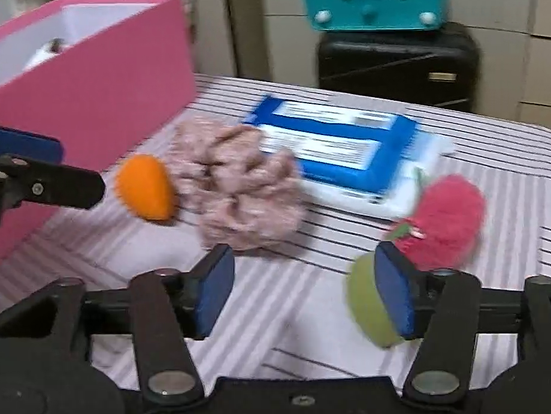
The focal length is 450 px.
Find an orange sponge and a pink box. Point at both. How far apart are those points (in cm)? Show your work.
Orange sponge: pixel (145, 188), depth: about 28.5 cm
Pink box: pixel (70, 122), depth: about 30.9 cm
Gap in the image plane: about 8.7 cm
Depth gap = 30.9 - 28.5 = 2.4 cm
Straight-line distance = sqrt(gap in the image plane^2 + depth gap^2) = sqrt(8.7^2 + 2.4^2) = 9.0 cm
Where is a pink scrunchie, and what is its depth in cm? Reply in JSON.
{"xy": [244, 194], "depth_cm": 24.6}
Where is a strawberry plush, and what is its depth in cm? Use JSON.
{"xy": [441, 221], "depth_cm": 21.8}
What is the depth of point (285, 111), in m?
0.352
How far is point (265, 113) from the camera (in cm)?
35.4
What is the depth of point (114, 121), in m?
0.353
